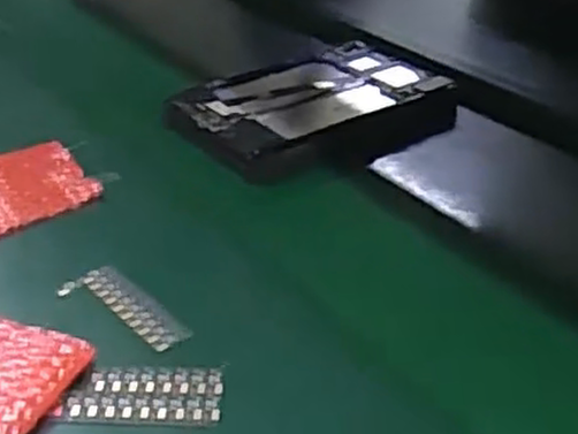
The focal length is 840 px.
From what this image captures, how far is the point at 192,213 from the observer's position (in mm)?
653

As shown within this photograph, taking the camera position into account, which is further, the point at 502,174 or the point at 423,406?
the point at 502,174

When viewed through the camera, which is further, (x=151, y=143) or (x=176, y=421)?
(x=151, y=143)

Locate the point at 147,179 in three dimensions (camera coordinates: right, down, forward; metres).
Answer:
(-0.118, -0.032, 0.693)

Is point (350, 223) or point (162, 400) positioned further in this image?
point (350, 223)

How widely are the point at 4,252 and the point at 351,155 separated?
29.3 cm

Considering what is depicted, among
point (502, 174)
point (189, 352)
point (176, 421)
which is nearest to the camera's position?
point (176, 421)

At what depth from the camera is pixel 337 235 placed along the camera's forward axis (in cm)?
62.3

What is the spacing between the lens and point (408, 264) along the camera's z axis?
580 mm

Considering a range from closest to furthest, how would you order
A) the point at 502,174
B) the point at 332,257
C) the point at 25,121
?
the point at 332,257, the point at 502,174, the point at 25,121

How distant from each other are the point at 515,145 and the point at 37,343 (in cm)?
44.8

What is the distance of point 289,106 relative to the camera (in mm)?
759

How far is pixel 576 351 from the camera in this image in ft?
1.679

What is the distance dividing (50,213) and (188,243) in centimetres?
11.9

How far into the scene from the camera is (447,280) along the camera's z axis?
56.0 centimetres

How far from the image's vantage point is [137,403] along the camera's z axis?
481 millimetres

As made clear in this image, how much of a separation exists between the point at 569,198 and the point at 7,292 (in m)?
0.458

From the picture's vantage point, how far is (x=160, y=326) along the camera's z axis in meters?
0.534

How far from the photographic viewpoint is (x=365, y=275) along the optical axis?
576 mm

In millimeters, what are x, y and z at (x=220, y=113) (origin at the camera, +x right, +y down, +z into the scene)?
(-61, -93, 746)

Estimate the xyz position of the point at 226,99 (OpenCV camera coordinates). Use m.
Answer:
(-0.058, -0.109, 0.772)

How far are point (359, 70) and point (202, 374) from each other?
431 mm

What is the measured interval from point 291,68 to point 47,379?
0.453 meters
